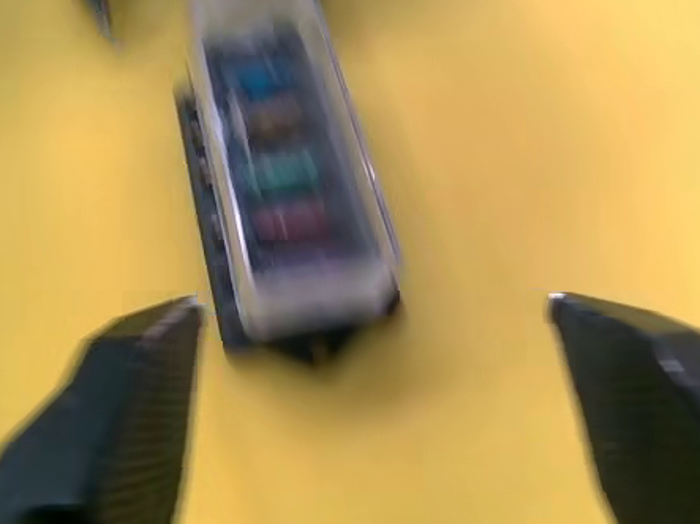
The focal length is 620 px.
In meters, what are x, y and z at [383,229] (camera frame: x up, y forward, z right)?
(0.009, 0.165, 0.009)

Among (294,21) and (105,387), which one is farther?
(294,21)

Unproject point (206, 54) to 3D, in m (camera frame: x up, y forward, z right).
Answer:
(0.063, 0.186, -0.044)

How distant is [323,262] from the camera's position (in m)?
0.16

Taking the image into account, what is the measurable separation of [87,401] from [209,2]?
6.29 inches

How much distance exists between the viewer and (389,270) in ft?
0.53

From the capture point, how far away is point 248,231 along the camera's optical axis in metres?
0.16

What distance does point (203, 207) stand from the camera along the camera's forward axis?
188mm

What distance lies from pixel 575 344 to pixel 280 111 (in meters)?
0.11

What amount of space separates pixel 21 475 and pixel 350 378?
121 millimetres

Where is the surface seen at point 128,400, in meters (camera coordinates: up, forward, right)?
(-0.015, 0.068, -0.025)

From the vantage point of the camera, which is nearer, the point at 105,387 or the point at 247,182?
the point at 105,387

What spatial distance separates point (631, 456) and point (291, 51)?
0.15 m

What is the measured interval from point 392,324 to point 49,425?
5.00 inches

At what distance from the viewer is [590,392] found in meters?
0.09

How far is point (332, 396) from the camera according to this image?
6.83 inches

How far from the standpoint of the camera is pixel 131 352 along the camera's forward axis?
74 millimetres

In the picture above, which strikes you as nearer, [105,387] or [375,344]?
[105,387]

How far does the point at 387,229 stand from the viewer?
16.7 cm

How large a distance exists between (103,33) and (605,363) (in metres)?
0.20

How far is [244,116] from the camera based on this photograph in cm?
17.7
